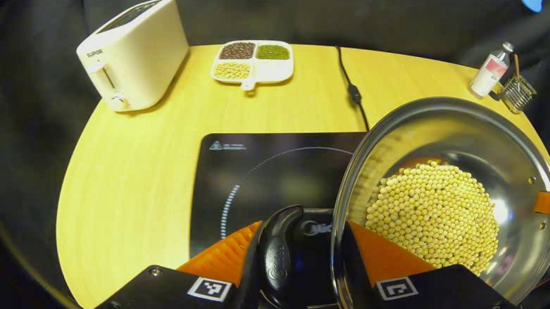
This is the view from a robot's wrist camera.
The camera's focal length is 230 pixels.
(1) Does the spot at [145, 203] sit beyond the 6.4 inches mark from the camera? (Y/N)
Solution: Y
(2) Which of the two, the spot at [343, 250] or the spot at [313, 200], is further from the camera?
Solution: the spot at [313, 200]
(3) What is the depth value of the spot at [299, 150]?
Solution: 9.9 inches
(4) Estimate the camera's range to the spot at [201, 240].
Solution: 8.2 inches
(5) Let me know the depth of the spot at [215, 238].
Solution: 8.1 inches
